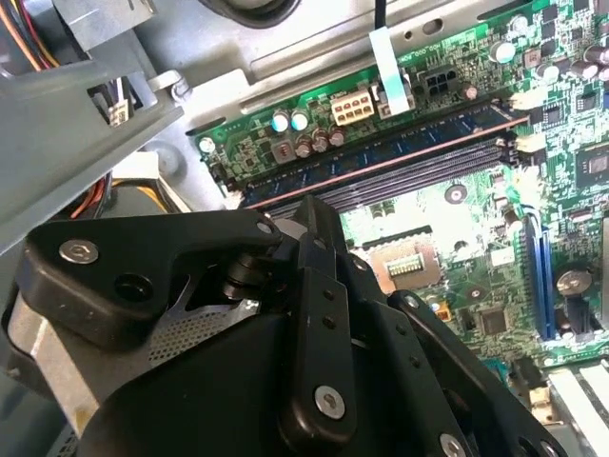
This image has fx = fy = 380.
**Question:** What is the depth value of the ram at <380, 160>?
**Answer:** around 17.1 cm

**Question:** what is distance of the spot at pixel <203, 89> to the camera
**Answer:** around 19.4 cm

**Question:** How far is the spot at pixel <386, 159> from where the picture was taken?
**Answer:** around 16.9 cm

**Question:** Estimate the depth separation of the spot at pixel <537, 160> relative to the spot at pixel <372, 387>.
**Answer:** around 9.9 cm

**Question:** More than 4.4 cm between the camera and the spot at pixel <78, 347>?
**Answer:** yes

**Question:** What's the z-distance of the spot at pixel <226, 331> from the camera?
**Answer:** around 7.7 cm

